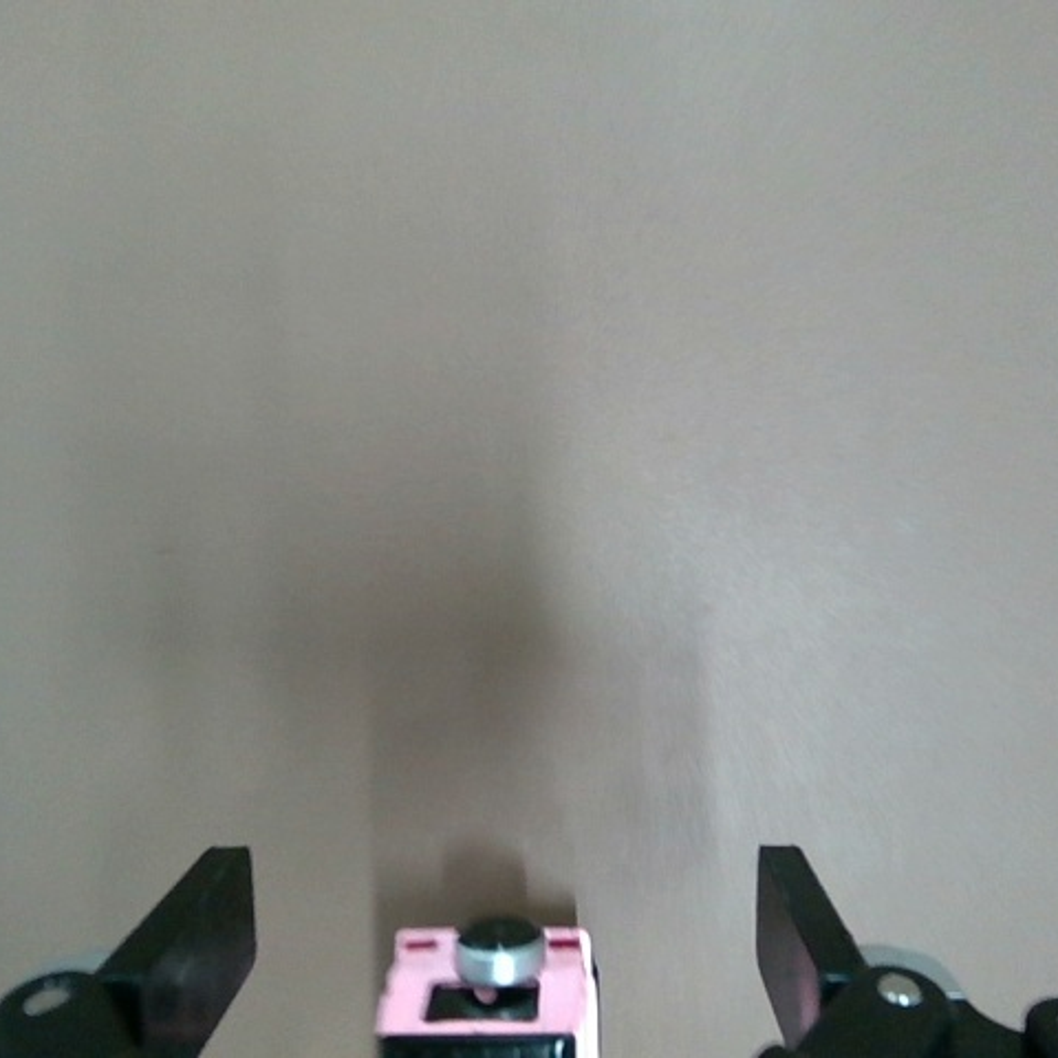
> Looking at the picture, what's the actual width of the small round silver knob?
1.9 cm
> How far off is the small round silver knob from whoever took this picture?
18.6 cm
